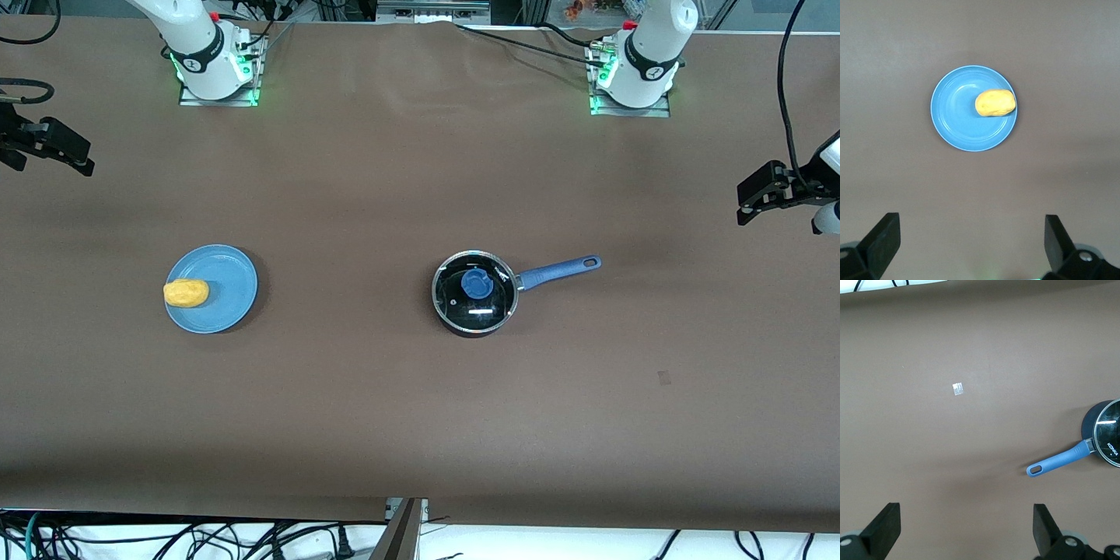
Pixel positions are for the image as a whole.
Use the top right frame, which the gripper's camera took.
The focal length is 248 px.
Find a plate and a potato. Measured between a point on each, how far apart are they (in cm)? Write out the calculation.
Plate: pixel (957, 115), depth ≈ 58.8 cm
Potato: pixel (995, 103), depth ≈ 54.6 cm
Difference in the image plane ≈ 9.2 cm
Depth difference = 58.8 − 54.6 = 4.2 cm
Total distance = √(difference in the image plane² + depth difference²) = √(9.2² + 4.2²) = 10.1 cm
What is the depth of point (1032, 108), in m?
0.59
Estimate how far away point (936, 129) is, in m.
0.58
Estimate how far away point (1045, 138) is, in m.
0.60
